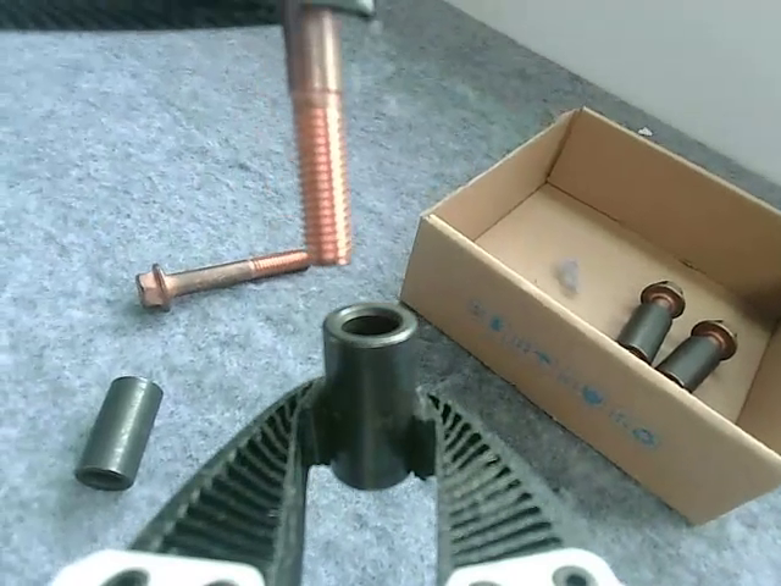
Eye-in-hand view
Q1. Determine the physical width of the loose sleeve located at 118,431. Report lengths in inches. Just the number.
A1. 0.7

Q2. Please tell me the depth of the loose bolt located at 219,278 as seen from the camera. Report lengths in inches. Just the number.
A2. 9.3

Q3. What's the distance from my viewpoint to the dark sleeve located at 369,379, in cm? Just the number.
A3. 10.0

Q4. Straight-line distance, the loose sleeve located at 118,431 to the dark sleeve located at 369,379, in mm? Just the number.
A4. 121

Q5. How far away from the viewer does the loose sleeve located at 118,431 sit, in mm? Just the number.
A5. 180

